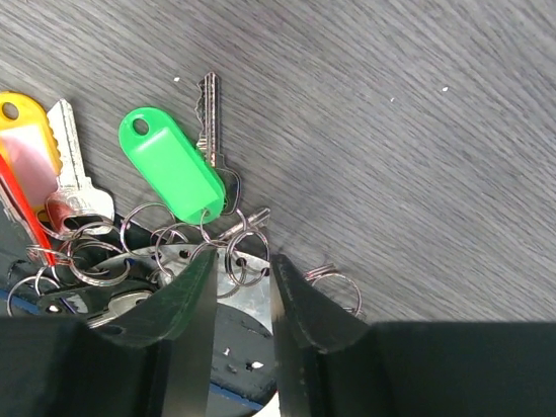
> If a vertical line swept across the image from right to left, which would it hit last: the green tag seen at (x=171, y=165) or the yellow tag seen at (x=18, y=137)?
the yellow tag
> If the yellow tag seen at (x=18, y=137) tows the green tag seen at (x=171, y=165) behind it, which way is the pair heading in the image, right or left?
left
